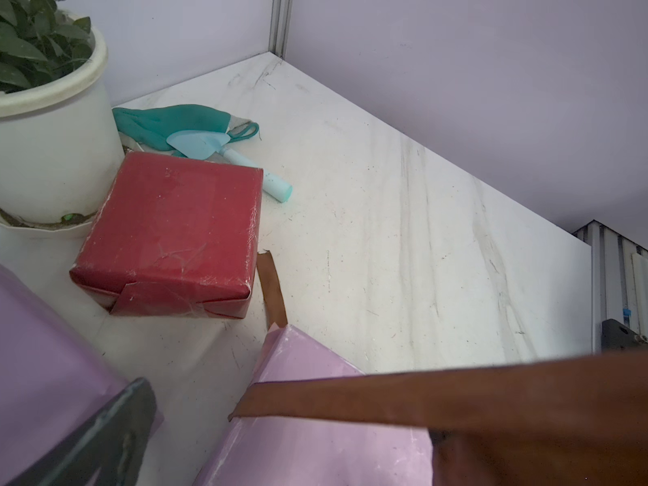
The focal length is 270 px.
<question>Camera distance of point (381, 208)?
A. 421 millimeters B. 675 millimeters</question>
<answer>A.</answer>
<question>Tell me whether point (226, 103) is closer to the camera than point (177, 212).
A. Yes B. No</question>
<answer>B.</answer>
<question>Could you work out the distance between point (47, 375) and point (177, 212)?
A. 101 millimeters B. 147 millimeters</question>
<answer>B.</answer>
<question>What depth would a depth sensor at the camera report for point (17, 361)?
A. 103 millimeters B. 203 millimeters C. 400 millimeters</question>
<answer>A.</answer>
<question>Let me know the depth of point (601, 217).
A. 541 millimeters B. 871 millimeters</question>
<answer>A.</answer>
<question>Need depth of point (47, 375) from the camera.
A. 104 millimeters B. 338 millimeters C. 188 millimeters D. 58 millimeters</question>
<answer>A.</answer>
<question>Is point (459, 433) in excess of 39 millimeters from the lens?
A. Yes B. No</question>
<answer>A.</answer>
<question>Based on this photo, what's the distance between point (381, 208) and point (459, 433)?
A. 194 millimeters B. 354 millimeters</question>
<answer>B.</answer>
